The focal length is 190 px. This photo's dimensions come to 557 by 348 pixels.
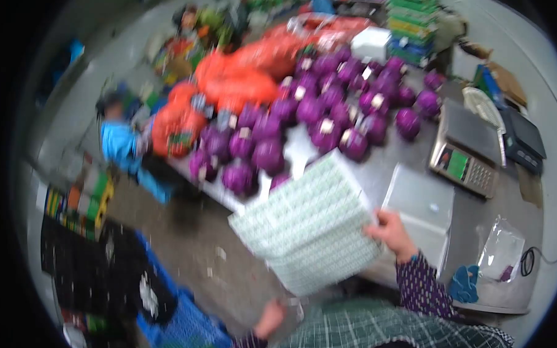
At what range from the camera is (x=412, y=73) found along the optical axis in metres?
1.329

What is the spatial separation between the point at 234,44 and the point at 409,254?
1.992 metres

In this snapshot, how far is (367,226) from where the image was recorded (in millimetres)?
331

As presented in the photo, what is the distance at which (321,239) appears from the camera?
0.355m

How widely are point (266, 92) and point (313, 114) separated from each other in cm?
31.2

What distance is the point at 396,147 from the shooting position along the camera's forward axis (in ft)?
2.138

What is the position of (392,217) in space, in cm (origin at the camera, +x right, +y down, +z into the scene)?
(22.7, 8.8, 32.2)

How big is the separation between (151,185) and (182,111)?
646mm

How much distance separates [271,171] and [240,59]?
0.829 m

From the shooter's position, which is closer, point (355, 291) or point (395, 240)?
point (395, 240)

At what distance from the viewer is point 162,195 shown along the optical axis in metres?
1.244

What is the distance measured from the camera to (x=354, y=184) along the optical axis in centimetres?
65.8

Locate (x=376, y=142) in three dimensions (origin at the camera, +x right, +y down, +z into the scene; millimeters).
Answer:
(384, -124, 671)

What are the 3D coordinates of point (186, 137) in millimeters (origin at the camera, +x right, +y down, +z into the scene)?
(-532, -203, 975)

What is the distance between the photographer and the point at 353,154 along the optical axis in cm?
63.6

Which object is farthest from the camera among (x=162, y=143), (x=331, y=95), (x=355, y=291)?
(x=355, y=291)

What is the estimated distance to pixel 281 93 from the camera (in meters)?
0.880

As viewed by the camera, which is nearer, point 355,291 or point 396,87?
point 396,87

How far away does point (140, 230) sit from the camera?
2267 mm

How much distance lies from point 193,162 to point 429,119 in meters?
1.137

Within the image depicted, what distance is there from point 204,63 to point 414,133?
4.463ft

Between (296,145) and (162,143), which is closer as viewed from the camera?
(296,145)

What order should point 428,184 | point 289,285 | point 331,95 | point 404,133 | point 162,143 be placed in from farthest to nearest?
point 162,143, point 331,95, point 404,133, point 428,184, point 289,285
